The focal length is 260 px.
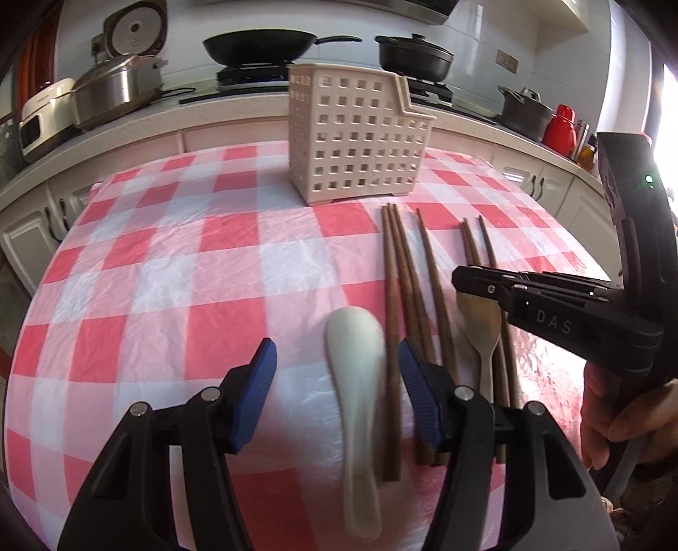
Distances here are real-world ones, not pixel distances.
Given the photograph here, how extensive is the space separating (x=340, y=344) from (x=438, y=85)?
32.94 inches

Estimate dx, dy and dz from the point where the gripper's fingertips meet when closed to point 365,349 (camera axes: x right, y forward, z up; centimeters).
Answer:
(1.7, 2.2, -0.7)

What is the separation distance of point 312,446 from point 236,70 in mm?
720

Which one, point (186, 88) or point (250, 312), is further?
point (186, 88)

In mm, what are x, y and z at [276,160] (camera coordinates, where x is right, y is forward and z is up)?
(-94, 365, 182)

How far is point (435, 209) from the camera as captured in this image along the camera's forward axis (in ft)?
0.984

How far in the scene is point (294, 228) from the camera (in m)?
0.241

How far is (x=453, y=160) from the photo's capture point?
477 millimetres

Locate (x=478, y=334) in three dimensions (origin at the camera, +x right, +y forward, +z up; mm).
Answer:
(100, 164, -40)

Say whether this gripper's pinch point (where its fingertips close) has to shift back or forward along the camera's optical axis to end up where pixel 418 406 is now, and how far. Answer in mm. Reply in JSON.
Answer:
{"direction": "back", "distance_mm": 47}

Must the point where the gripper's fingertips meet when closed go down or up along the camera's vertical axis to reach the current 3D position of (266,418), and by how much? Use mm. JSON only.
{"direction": "down", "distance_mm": 41}

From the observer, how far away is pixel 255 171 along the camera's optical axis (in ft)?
1.083

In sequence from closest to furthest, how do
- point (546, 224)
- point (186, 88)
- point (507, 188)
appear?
point (546, 224)
point (507, 188)
point (186, 88)

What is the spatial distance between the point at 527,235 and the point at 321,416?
1.159 feet

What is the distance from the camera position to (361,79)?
184 millimetres

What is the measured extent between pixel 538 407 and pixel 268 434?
0.407 ft

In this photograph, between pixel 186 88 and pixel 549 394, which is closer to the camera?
pixel 549 394

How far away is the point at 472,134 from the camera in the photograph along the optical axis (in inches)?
19.28

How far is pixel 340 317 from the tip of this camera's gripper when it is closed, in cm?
4.1

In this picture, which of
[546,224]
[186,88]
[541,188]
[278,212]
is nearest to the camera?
[278,212]

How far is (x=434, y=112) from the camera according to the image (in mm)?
433

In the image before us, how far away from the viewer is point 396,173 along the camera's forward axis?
0.908ft

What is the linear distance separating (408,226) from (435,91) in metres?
0.644

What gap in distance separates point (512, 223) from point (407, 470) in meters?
0.349

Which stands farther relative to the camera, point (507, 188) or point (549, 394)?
point (507, 188)

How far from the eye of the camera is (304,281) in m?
0.196

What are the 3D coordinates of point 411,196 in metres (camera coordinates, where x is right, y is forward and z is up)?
(0.094, 0.314, 0.106)
